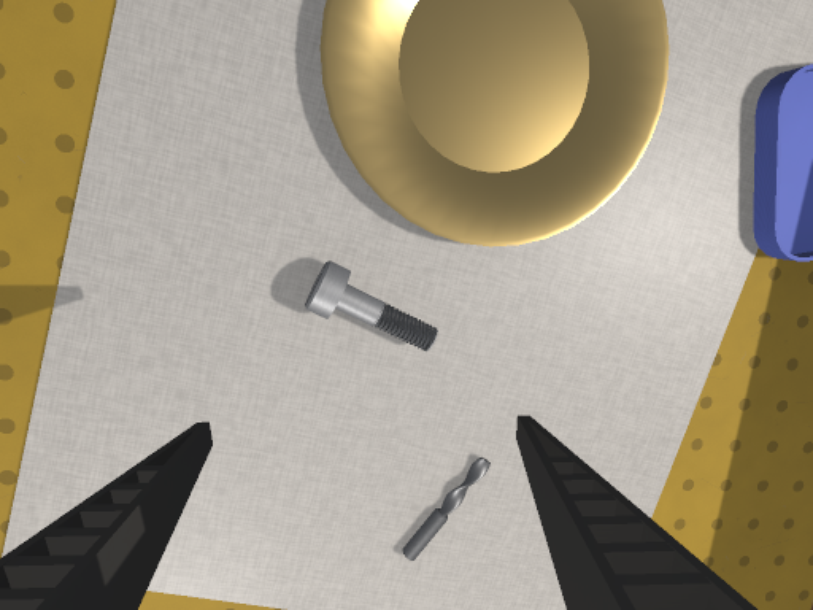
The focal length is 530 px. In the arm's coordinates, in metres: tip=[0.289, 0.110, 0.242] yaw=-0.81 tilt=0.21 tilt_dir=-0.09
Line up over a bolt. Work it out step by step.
Bolt: pixel (366, 307)
Going straight down, the gripper lands at: (337, 301)
Gap right in the image ≈ 0.016 m
Gap up in the image ≈ -0.004 m
Image right, in the arm's axes = (cos(yaw), sin(yaw)) = (cos(-0.81), sin(-0.81)) = (0.689, -0.724)
Image up, in the arm's axes = (-sin(yaw), cos(yaw)) = (0.724, 0.689)
Move = gap right × image right + gap up × image up = 0.016 × (0.689, -0.724) + (-0.004) × (0.724, 0.689) = (0.008, -0.014) m
Target = tip + move = (0.289, 0.110) + (0.008, -0.014) = (0.297, 0.096) m
Length of the move = √(0.008² + (-0.014)²) = 0.016 m
Already lined up (within 0.02 m)? 0.016 < 0.02, so yes
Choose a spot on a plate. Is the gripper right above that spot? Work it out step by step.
Plate: pixel (494, 107)
Going straight down, the gripper lands at: (337, 301)
Gap right in the image ≈ 0.096 m
Gap up in the image ≈ 0.105 m
Image right, in the arm's axes = (cos(yaw), sin(yaw)) = (cos(-0.81), sin(-0.81)) = (0.689, -0.724)
Image up, in the arm's axes = (-sin(yaw), cos(yaw)) = (0.724, 0.689)
Move = gap right × image right + gap up × image up = 0.096 × (0.689, -0.724) + 0.105 × (0.724, 0.689) = (0.142, 0.003) m
Target = tip + move = (0.289, 0.110) + (0.142, 0.003) = (0.431, 0.113) m
Length of the move = √(0.142² + 0.003²) = 0.142 m
Lined up (within 0.02 m)? 0.142 ≥ 0.02, so no
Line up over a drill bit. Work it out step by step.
Drill bit: pixel (445, 510)
Going straight down, the gripper lands at: (337, 301)
Gap right in the image ≈ 0.064 m
Gap up in the image ≈ -0.144 m
Image right, in the arm's axes = (cos(yaw), sin(yaw)) = (cos(-0.81), sin(-0.81)) = (0.689, -0.724)
Image up, in the arm's axes = (-sin(yaw), cos(yaw)) = (0.724, 0.689)
Move = gap right × image right + gap up × image up = 0.064 × (0.689, -0.724) + (-0.144) × (0.724, 0.689) = (-0.060, -0.146) m
Target = tip + move = (0.289, 0.110) + (-0.060, -0.146) = (0.229, -0.036) m
Length of the move = √((-0.060)² + (-0.146)²) = 0.158 m
Already lined up (within 0.02 m)? 0.158 ≥ 0.02, so no
